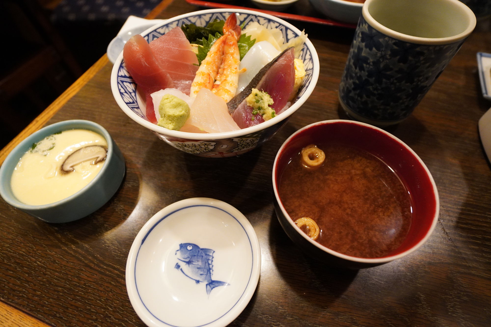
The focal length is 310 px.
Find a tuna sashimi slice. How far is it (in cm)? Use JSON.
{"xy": [145, 70], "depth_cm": 24.0}
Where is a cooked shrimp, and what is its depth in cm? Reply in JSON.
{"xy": [220, 64], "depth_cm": 27.3}
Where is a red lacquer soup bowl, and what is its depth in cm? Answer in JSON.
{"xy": [390, 158], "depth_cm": 22.2}
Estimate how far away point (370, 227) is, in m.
0.205
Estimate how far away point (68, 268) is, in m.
0.215
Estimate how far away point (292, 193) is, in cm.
21.8
